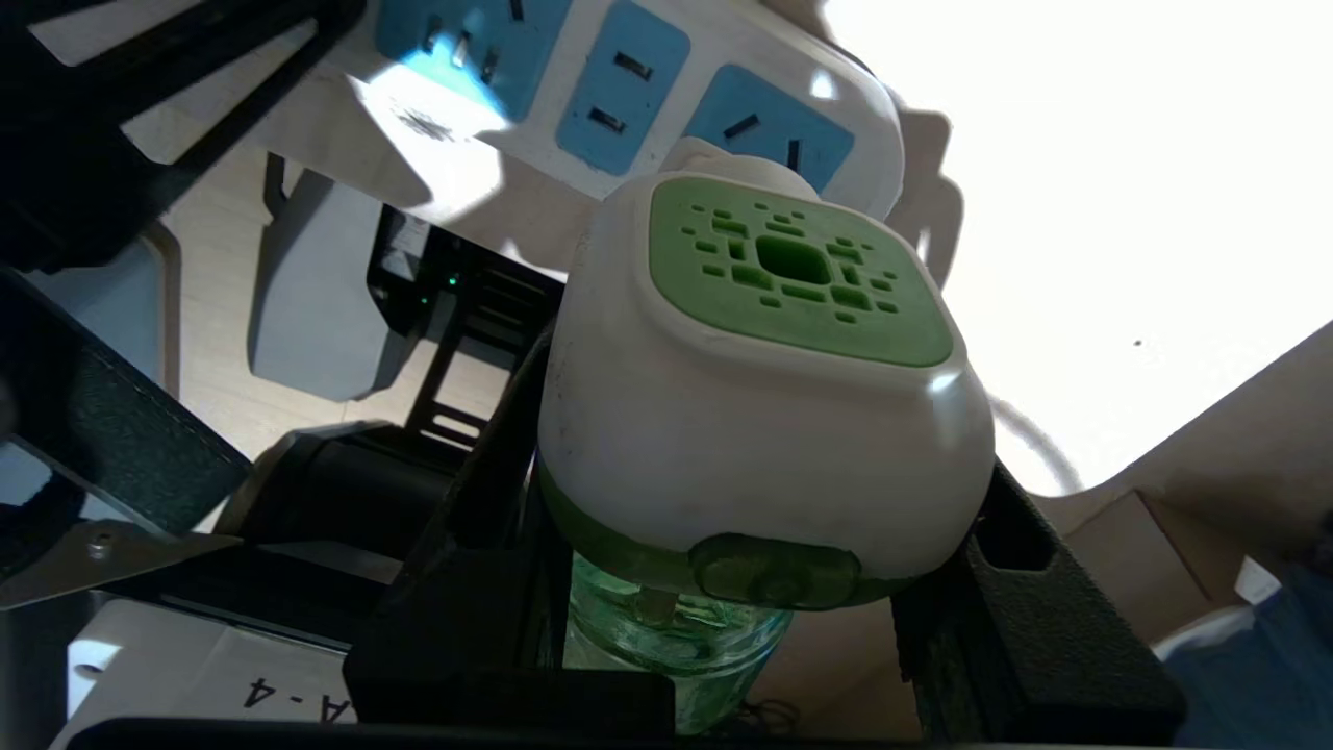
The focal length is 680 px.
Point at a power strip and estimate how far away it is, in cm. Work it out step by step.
Location: (595, 79)
Edges: (428, 83), (895, 114)
Size in pixels = √((895 - 428)² + (114 - 83)²) = 468 px
Real size ≈ 12.2 cm
Depth = focal length × real size / size in pixels = 680 × 12.2 / 468 = 17.7 cm
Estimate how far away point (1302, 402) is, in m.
1.174
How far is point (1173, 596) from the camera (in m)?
1.179
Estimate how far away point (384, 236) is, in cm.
82.1
